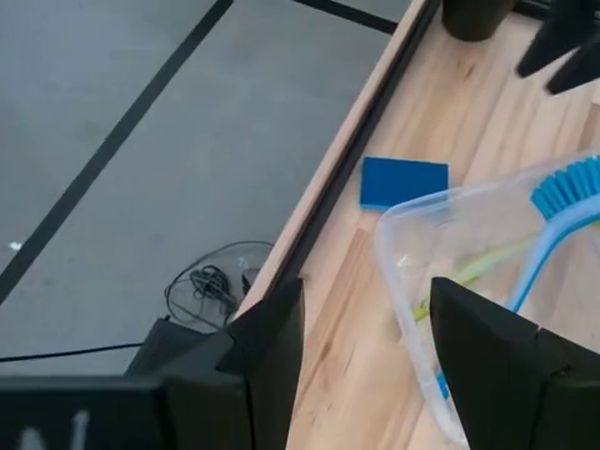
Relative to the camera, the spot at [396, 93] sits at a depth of 21.5 inches.
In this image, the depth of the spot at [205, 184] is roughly 58.8 inches.
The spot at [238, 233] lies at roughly 55.7 inches from the camera.
